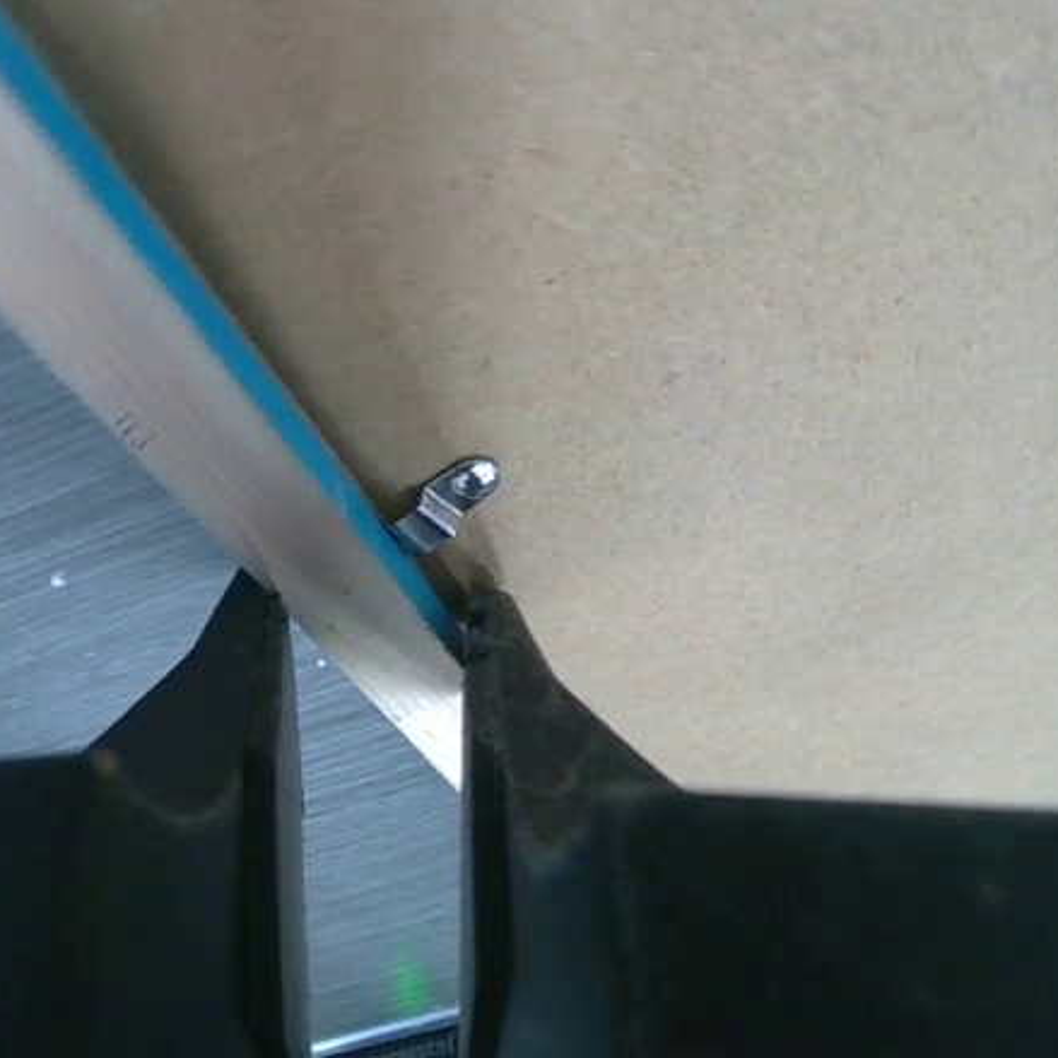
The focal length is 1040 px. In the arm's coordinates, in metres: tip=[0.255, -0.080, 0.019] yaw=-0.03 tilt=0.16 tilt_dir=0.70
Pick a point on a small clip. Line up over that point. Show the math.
Small clip: at (449, 500)
Where the gripper would land: (387, 558)
Error right in the image ≈ 0.009 m
Error up in the image ≈ 0.013 m
Image right, in the arm's axes = (cos(yaw), sin(yaw)) = (cos(-0.03), sin(-0.03)) = (1.000, -0.030)
Image up, in the arm's axes = (-sin(yaw), cos(yaw)) = (0.030, 1.000)
Move = error right · image right + error up · image up = 0.009 · (1.000, -0.030) + 0.013 · (0.030, 1.000) = (0.009, 0.013) m
Target = tip + move = (0.255, -0.080) + (0.009, 0.013) = (0.264, -0.067) m
Length of the move = √(0.009² + 0.013²) = 0.016 m
Lined up before moving (within 0.02 m)? 0.016 < 0.02, so yes
